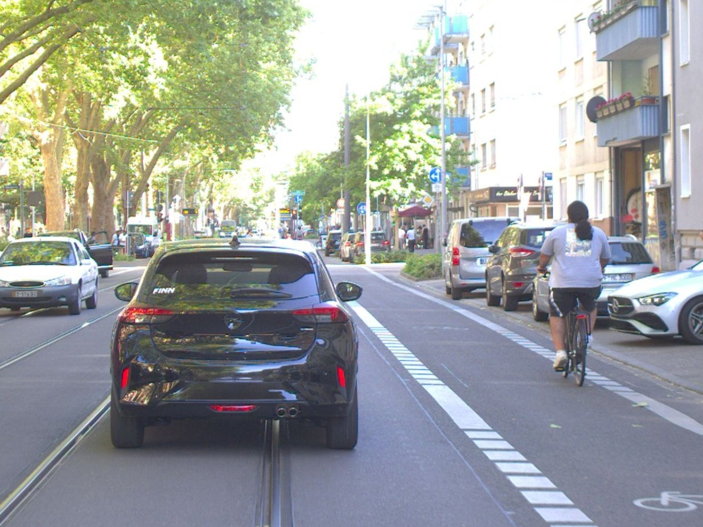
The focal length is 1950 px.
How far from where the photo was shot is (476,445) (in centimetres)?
1424

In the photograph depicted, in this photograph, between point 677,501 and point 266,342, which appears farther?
point 266,342

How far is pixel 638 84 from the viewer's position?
6128 cm

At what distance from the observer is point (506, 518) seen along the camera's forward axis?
10.7 m

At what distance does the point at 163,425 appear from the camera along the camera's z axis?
1282 cm

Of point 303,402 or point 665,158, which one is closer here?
point 303,402

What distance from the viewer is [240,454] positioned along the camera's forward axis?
1302 cm

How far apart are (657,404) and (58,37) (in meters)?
55.0

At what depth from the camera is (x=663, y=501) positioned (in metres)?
11.6

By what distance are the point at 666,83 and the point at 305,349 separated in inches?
1703

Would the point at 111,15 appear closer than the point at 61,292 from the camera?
No

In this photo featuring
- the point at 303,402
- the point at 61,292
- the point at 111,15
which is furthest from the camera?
the point at 111,15

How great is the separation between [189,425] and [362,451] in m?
1.17

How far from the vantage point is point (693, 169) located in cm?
5095

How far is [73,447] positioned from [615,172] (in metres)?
53.0

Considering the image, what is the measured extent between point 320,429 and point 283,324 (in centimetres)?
97

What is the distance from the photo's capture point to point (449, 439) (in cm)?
1452

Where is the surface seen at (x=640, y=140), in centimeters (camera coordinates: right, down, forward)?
(857, -363, 5831)

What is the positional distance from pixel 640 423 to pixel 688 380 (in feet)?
16.3

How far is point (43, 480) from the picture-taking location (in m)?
11.8

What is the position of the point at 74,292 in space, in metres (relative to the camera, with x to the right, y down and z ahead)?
(-4.97, 0.51, 34.81)

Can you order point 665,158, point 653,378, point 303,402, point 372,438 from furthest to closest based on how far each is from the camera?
point 665,158
point 653,378
point 372,438
point 303,402

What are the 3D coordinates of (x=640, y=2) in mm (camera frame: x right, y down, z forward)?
(8202, -7350, 55653)
